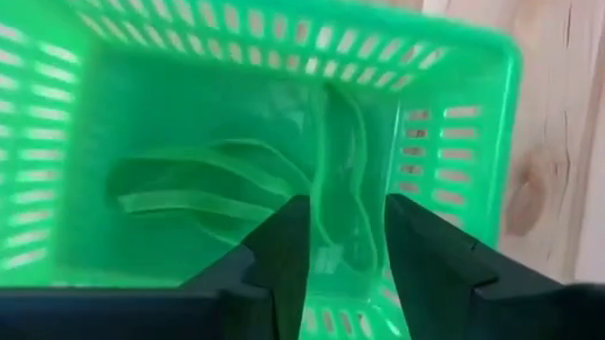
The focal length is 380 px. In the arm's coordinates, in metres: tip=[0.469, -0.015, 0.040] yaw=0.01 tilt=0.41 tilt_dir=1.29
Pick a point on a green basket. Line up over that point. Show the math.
Green basket: pixel (473, 155)
Going straight down, the gripper lands at: (329, 199)
Error right in the image ≈ 0.037 m
Error up in the image ≈ 0.017 m
Image right, in the arm's axes = (cos(yaw), sin(yaw)) = (cos(0.01), sin(0.01)) = (1.000, 0.010)
Image up, in the arm's axes = (-sin(yaw), cos(yaw)) = (-0.010, 1.000)
Move = error right · image right + error up · image up = 0.037 · (1.000, 0.010) + 0.017 · (-0.010, 1.000) = (0.037, 0.017) m
Target = tip + move = (0.469, -0.015) + (0.037, 0.017) = (0.506, 0.002) m
Distance to move = √(0.037² + 0.017²) = 0.041 m
Lined up before moving (within 0.02 m)? 0.041 ≥ 0.02, so no
